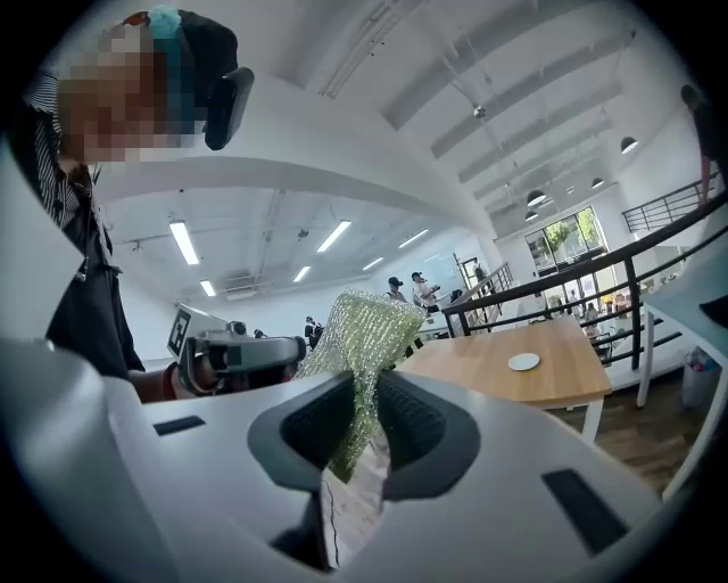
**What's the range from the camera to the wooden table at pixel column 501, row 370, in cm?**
65.5 centimeters

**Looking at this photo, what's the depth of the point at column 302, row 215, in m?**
3.146 meters

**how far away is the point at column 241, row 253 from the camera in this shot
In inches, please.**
126.4 inches

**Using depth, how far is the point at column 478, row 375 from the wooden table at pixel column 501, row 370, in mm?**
117 millimeters

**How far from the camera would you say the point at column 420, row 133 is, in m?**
2.185 meters

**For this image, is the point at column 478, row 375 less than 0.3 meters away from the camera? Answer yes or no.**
no

